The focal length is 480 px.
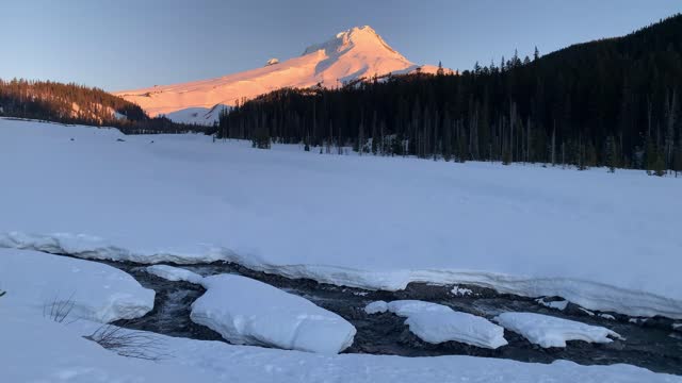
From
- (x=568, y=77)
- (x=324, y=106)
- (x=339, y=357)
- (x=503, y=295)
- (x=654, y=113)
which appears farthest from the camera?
(x=324, y=106)

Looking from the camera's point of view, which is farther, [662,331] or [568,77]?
[568,77]

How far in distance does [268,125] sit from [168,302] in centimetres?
7051

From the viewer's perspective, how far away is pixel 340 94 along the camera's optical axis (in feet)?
228

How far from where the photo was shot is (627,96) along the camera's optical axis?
3916 centimetres

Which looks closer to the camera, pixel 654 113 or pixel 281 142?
pixel 654 113

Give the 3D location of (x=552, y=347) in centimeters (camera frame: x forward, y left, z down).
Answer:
(779, -343, 253)

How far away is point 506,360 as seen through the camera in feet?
22.4

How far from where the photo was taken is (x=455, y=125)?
168 ft

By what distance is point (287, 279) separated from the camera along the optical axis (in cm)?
1159

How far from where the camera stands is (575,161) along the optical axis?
35250 mm

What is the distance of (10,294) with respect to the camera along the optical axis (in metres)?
8.26

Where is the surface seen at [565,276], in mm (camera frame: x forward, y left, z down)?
(10836, -5063, 1912)

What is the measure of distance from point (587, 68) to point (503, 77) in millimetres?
9286

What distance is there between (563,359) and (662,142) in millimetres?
38025

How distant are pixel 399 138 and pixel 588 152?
21633 millimetres

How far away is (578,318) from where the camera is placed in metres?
9.38

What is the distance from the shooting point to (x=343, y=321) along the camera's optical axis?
26.6 feet

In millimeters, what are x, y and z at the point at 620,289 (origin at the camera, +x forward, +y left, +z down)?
(9953, -5799, 2043)

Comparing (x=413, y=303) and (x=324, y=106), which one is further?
(x=324, y=106)

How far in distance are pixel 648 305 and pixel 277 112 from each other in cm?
7179

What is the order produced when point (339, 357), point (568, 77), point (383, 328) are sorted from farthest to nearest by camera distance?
1. point (568, 77)
2. point (383, 328)
3. point (339, 357)

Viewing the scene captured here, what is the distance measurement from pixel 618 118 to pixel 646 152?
24.0 feet
